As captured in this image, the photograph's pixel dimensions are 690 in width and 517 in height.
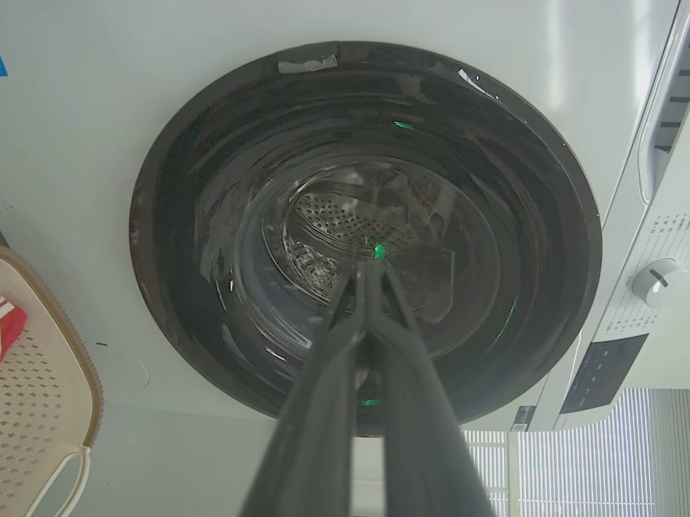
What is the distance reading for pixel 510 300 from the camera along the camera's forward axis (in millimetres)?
426

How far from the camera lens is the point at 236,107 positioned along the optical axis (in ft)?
1.12

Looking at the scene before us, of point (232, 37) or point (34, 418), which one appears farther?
point (34, 418)

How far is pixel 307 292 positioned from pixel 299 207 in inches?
5.54

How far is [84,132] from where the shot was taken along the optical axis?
413 millimetres

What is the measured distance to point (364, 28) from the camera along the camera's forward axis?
0.32m

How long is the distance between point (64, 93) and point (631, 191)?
59.7cm

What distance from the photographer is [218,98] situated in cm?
33.8

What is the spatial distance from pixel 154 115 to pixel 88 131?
8.3cm

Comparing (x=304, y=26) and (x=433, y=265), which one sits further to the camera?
(x=433, y=265)

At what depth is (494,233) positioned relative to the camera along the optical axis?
1.292ft

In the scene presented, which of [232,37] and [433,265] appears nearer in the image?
[232,37]

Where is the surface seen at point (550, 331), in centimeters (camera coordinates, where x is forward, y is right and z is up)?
(41.9, 23.4, -8.3)

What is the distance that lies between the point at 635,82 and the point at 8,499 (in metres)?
0.78

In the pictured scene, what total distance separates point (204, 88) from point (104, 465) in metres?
0.69

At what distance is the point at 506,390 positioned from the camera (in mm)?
463

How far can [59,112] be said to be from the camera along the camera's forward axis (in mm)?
406

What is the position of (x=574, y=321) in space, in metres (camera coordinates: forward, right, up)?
(0.407, 0.256, -0.071)

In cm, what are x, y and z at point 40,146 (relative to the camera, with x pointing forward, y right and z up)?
(43.1, -33.3, 12.4)

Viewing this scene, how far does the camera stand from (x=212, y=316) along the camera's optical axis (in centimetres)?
48.5

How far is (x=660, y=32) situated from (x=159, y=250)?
0.52m
